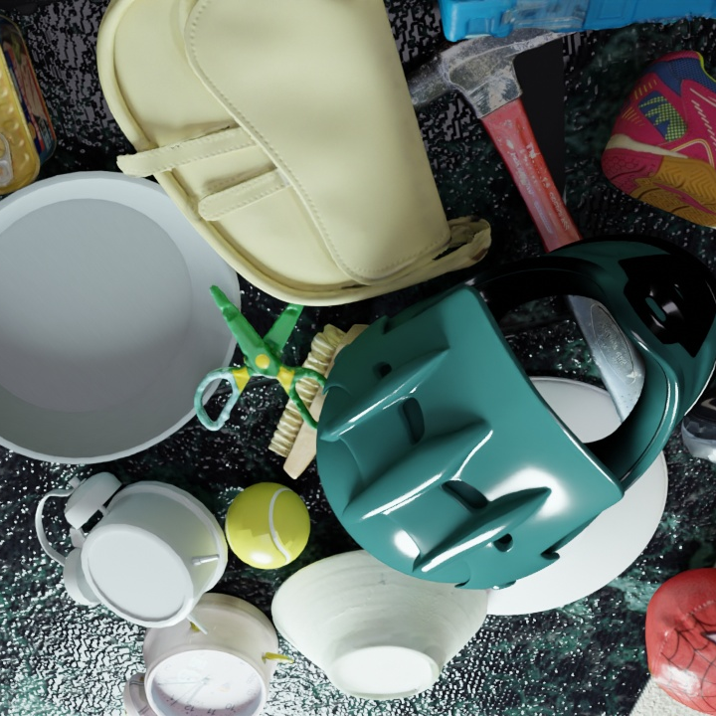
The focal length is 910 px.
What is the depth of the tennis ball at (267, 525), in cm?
70.0
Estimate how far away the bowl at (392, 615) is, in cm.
72.6
